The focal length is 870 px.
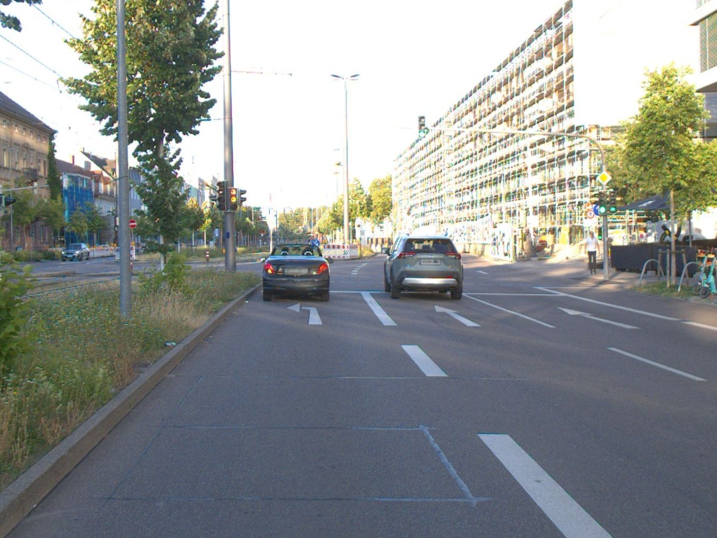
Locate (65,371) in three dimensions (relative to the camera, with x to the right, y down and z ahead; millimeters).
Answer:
(-2571, 859, 7553)

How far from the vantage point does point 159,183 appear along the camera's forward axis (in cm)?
1705

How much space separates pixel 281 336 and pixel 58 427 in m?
7.77

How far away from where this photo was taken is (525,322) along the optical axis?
664 inches

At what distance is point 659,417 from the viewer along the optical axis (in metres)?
7.92

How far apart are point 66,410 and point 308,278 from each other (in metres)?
14.4

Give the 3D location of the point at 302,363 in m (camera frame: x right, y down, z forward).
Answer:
(-0.70, 1.12, 10.85)

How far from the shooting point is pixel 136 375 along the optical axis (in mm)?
8932

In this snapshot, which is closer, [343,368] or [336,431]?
[336,431]

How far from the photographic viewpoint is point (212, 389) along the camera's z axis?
29.7 ft

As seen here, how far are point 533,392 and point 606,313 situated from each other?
1079 cm

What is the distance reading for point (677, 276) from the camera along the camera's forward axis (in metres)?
27.3

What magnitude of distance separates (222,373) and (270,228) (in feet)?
172

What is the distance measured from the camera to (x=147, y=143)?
17.2 metres

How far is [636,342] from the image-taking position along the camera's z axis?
542 inches

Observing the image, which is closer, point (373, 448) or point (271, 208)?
point (373, 448)

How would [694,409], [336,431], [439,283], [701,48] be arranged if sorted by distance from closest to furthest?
[336,431] < [694,409] < [439,283] < [701,48]

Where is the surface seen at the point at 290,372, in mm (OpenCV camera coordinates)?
(-806, 1156, 10275)

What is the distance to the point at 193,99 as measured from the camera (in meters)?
17.2

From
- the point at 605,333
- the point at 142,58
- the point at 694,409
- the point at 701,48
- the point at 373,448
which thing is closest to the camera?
the point at 373,448

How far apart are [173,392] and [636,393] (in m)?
4.77

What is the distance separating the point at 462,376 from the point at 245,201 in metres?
24.1

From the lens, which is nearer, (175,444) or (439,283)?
(175,444)
